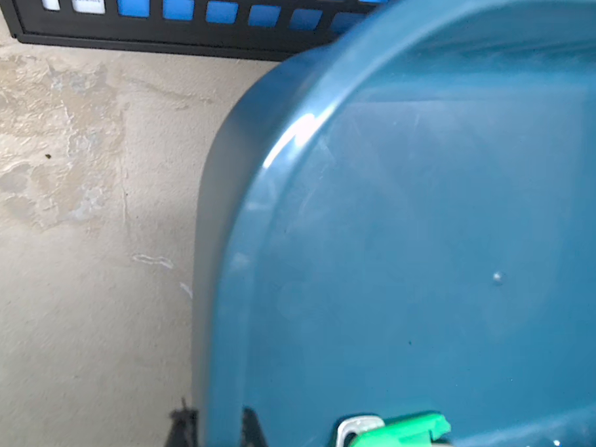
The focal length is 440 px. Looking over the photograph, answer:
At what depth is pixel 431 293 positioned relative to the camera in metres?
0.159

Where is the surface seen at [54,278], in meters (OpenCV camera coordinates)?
(-0.099, 0.021, 0.166)

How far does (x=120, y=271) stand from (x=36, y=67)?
10.4 centimetres

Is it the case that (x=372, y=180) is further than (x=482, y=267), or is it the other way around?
(x=482, y=267)

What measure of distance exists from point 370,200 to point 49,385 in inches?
5.17

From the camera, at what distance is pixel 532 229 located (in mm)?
164

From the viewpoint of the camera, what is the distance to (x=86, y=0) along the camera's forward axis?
174 mm

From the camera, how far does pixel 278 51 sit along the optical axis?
0.221 m

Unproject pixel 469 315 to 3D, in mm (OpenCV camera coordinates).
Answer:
(57, 29, 168)

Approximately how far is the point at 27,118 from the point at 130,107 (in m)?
0.046

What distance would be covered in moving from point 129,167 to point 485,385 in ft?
0.534

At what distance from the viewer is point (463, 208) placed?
152 mm

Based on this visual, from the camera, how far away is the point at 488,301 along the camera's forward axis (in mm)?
169

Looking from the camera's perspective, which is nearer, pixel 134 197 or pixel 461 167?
pixel 461 167

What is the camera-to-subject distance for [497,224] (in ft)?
0.522

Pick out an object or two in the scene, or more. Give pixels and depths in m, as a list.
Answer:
- box [496, 210]: 0.157 m

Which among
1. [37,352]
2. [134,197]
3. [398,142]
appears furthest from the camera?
[134,197]

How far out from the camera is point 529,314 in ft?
0.582
